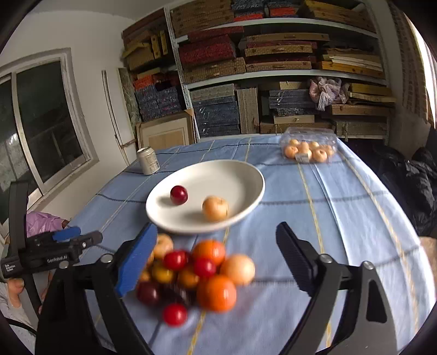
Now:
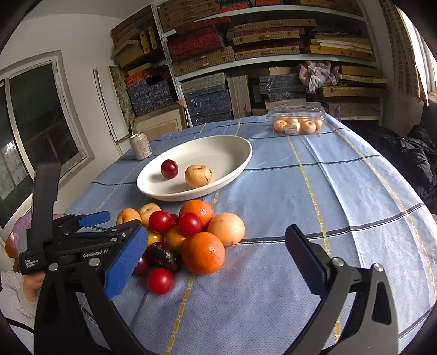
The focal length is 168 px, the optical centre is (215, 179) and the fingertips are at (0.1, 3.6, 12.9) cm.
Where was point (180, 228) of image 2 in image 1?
[194, 269]
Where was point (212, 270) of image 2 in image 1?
[223, 308]
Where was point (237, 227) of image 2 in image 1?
[248, 270]
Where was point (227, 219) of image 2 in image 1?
[239, 263]
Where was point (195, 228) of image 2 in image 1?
[210, 273]
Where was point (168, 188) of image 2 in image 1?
[178, 218]
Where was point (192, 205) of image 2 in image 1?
[206, 246]
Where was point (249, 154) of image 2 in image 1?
[261, 189]
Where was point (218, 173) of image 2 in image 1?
[229, 204]
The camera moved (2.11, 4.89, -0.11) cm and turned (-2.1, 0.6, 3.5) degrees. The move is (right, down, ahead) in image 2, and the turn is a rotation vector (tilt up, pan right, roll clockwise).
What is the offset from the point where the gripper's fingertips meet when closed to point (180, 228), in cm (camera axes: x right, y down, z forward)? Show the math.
Same point in image 1: (194, 269)
Lens distortion: too large to triangulate
Estimated depth ≈ 18.6 cm
Right of the camera ≈ -4.1 cm
Down from the camera ≈ 5.6 cm
From the fingertips = (right, down, depth) − fingertips = (-4.1, 5.6, 18.6) − (0.1, 3.6, 12.9) = (-4.2, 2.0, 5.7) cm
Would closing now pinch that exact spot? no
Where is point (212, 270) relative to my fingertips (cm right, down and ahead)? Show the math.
Same point in image 1: (223, 308)
Lens distortion: too large to triangulate
Estimated depth ≈ 15.4 cm
Right of the camera ≈ -0.4 cm
Down from the camera ≈ 9.3 cm
From the fingertips = (right, down, depth) − fingertips = (-0.4, 9.3, 15.4) − (0.1, 3.6, 12.9) = (-0.5, 5.7, 2.5) cm
Would closing now pinch that exact spot? no
